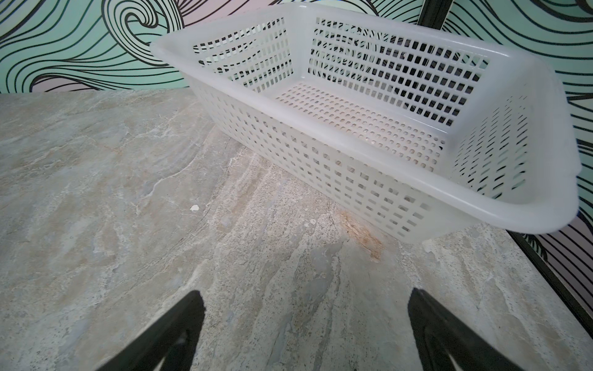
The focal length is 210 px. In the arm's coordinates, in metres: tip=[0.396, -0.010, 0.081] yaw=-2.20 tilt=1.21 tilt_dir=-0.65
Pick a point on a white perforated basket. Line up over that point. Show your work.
White perforated basket: at (418, 120)
Going straight down, the gripper lands at: (295, 333)
Gap right in the picture ≈ 0.174 m
Gap up in the picture ≈ 0.240 m
Picture right, in the arm's axes = (cos(yaw), sin(yaw)) = (cos(-2.20), sin(-2.20)) = (-0.589, -0.808)
Picture up, in the arm's axes = (-sin(yaw), cos(yaw)) = (0.808, -0.589)
Move = gap right * picture right + gap up * picture up = 0.174 * (-0.589, -0.808) + 0.240 * (0.808, -0.589) = (0.091, -0.282) m
New position = tip + move = (0.396, -0.010) + (0.091, -0.282) = (0.487, -0.292) m
Length of the move = sqrt(0.091^2 + (-0.282)^2) = 0.296 m
Already lined up (within 0.02 m)? 0.296 >= 0.02, so no
